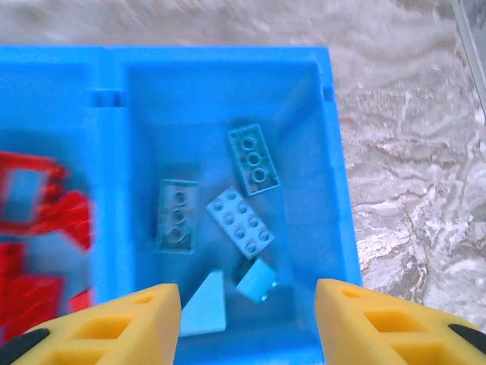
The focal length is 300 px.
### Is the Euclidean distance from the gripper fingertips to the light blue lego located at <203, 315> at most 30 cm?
Yes

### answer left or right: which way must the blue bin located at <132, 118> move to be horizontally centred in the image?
Right

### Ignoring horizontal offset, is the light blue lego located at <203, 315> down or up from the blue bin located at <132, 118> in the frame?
Down

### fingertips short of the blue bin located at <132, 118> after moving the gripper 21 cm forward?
No

